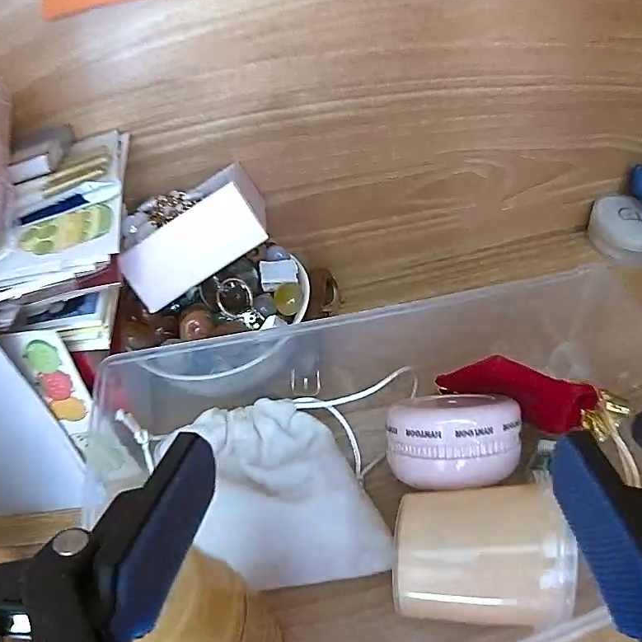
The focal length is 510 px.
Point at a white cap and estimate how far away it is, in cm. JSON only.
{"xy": [625, 225], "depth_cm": 37.3}
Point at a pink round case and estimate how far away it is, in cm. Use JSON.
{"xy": [455, 440], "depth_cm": 19.8}
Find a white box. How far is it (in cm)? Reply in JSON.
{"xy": [196, 241], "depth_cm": 22.7}
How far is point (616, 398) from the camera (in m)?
0.228
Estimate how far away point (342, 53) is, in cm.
26.1
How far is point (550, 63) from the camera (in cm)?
30.3
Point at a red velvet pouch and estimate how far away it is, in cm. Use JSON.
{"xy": [509, 385], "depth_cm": 21.9}
